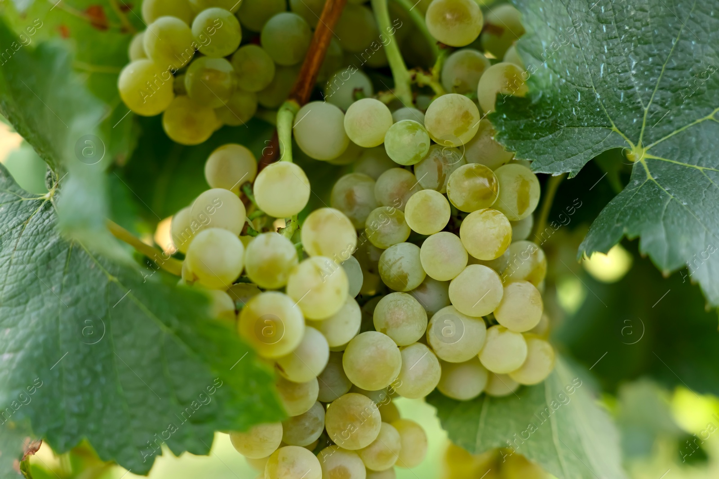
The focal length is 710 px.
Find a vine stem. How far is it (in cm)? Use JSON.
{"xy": [146, 249], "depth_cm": 20.0}
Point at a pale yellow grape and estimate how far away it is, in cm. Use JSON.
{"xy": [272, 324], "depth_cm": 16.3}
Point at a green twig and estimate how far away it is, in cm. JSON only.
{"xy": [548, 202], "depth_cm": 25.1}
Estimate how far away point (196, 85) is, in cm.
21.3
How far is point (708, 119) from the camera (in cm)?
20.7
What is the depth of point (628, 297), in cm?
31.8
